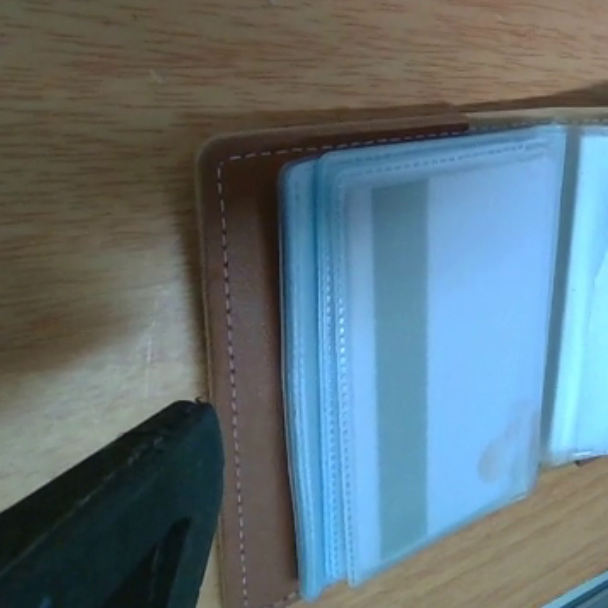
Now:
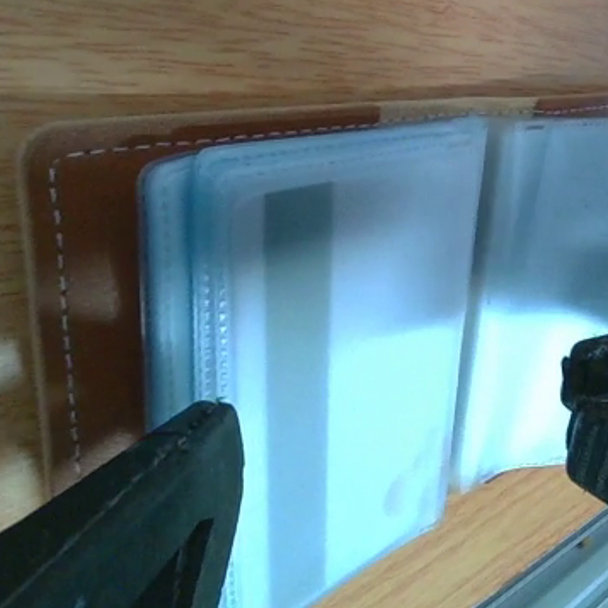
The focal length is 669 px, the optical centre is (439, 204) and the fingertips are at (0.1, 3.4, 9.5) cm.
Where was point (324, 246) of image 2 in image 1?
[421, 235]
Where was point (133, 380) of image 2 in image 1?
[275, 339]
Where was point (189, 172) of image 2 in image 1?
[315, 171]
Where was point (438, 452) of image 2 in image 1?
[528, 424]
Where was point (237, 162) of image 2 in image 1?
[351, 163]
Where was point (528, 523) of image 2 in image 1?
out of view
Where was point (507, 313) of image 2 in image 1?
[592, 305]
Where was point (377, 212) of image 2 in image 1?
[465, 207]
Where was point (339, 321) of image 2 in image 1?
[436, 299]
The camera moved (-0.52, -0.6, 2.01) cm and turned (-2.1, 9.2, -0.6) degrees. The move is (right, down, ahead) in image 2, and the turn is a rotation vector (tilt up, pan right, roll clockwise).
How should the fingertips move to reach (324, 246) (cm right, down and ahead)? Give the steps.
In image 1: (421, 235)
Lens distortion: small
With the camera's turn undone = (421, 235) rotated by (2.1, -9.2, 0.6) degrees = (312, 210)
Disparity in y = 210 - 246 = -36 px
Pixels from centre = 210 - 204 = 6 px
Depth = (focal length · move down - pixels from centre · move ahead) / disparity = (669 · (-0.6) - 6 · 2.01) / (-36) = (-401.4 - 12.06) / (-36) = -413.46 / (-36) = 11.5 cm
Right of the camera = (x - centre x) · depth / focal length = (324 - 439) · 11.5 / 669 = -2.0 cm
Down from the camera = (y - centre y) · depth / focal length = (246 - 204) · 11.5 / 669 = 0.7 cm
From the fingertips = (right, down, depth) - fingertips = (-2.0, 0.7, 11.5) - (0.1, 3.4, 9.5) = (-2.1, -2.7, 2.0) cm
Between the fingers? no
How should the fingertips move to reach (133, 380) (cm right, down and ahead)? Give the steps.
In image 1: (275, 339)
Lens distortion: small
With the camera's turn undone = (275, 339) rotated by (2.1, -9.2, 0.6) degrees = (156, 318)
Disparity in y = 318 - 380 = -62 px
Pixels from centre = 318 - 204 = 114 px
Depth = (focal length · move down - pixels from centre · move ahead) / disparity = (669 · (-0.6) - 114 · 2.01) / (-62) = (-401.4 - 229.14) / (-62) = -630.54 / (-62) = 10.2 cm
Right of the camera = (x - centre x) · depth / focal length = (133 - 439) · 10.2 / 669 = -4.7 cm
Down from the camera = (y - centre y) · depth / focal length = (380 - 204) · 10.2 / 669 = 2.7 cm
From the fingertips = (right, down, depth) - fingertips = (-4.7, 2.7, 10.2) - (0.1, 3.4, 9.5) = (-4.8, -0.7, 0.7) cm
Between the fingers? maybe
